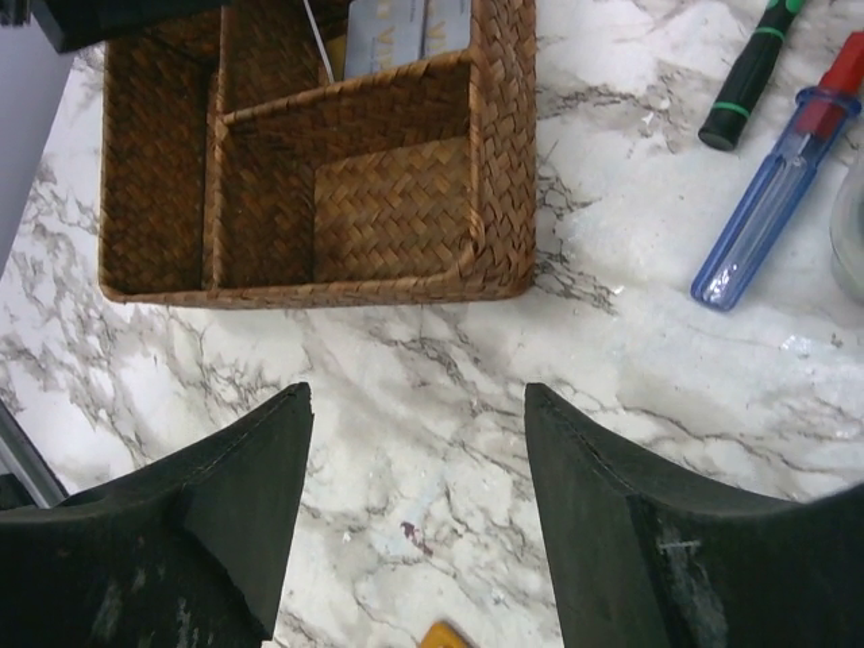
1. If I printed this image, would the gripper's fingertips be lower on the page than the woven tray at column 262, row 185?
Yes.
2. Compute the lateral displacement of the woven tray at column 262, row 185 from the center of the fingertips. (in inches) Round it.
Left 4 in.
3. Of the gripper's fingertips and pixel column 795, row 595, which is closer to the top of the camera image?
The gripper's fingertips.
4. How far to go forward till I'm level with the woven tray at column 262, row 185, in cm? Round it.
19 cm.
